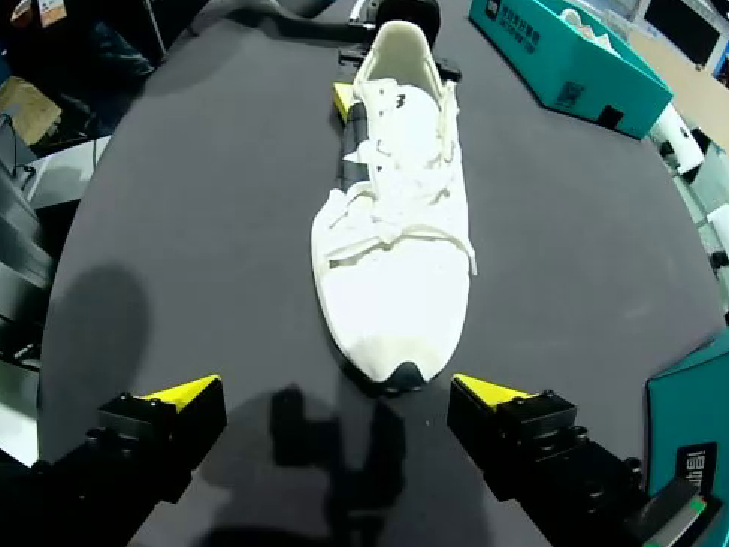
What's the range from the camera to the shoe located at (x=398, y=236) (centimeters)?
The depth is 16.8 centimeters.

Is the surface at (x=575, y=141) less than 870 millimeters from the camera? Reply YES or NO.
YES

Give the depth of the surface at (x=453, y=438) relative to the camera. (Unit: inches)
That's 7.9 inches.

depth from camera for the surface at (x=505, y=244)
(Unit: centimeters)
It's about 26.9 centimeters away.

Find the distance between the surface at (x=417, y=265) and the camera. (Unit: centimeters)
16.9 centimeters from the camera.

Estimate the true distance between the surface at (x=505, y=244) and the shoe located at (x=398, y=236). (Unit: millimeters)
151 millimeters

